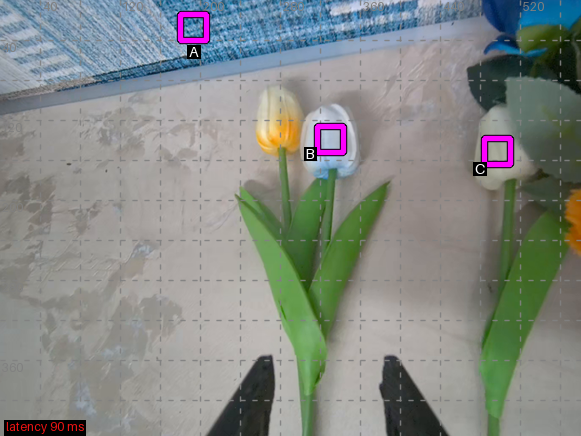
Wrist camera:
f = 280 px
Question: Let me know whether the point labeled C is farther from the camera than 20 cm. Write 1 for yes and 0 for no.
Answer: 0

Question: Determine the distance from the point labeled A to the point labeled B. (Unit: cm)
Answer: About 19.1 cm

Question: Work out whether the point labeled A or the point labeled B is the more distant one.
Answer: The point labeled A

